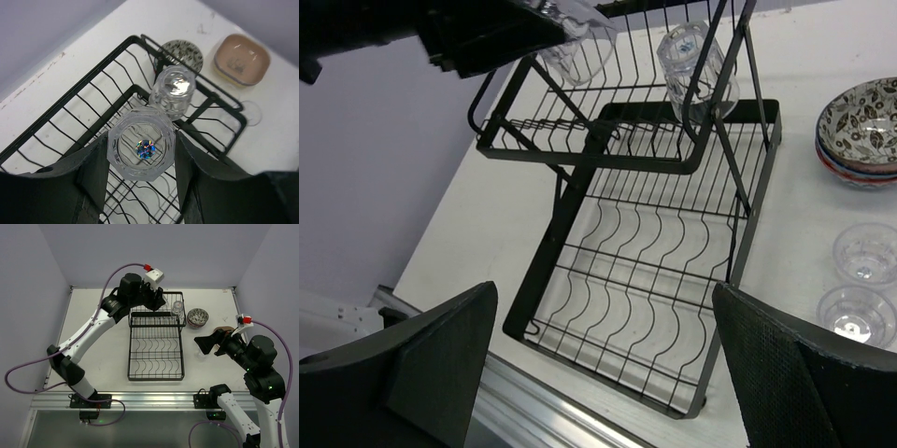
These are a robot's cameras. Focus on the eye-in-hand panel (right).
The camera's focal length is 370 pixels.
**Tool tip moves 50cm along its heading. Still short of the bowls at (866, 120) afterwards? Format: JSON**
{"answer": false}

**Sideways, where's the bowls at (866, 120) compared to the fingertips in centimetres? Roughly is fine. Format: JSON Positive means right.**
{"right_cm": 30}

